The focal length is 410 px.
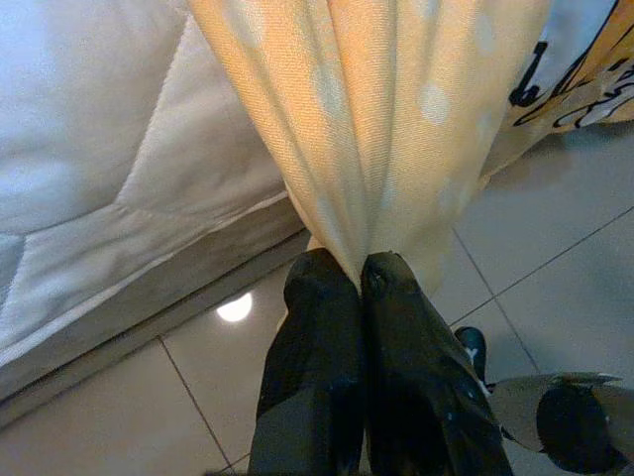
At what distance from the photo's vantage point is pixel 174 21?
14.4cm

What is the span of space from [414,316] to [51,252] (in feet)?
0.587

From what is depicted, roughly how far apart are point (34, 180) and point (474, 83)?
0.160m

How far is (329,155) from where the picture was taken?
0.076 metres

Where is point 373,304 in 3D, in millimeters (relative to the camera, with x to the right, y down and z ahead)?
(10, 12, 73)

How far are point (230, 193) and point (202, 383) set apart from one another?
554 millimetres

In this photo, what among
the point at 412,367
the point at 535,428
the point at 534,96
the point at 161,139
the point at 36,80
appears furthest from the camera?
the point at 535,428

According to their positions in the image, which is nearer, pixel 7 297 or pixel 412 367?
pixel 412 367

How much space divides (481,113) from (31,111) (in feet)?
0.496

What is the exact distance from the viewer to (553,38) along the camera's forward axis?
22.6 centimetres

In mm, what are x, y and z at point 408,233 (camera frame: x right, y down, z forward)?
(24, -1, 110)

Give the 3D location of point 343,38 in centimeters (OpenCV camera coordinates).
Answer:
(0.5, -4.1, 8.3)

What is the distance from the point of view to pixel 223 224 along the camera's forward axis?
0.917 feet

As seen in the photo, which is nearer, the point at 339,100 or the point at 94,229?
the point at 339,100

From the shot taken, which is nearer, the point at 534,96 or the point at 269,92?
the point at 269,92

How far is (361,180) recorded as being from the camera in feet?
0.272

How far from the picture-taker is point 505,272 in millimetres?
738

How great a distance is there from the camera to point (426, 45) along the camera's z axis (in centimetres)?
10.4

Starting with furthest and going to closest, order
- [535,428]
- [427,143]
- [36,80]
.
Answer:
[535,428]
[36,80]
[427,143]

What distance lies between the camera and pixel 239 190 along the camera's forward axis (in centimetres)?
23.2

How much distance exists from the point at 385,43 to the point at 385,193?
1.35 inches

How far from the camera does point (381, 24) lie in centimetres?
8.5

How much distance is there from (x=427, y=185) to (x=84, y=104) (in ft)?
0.408
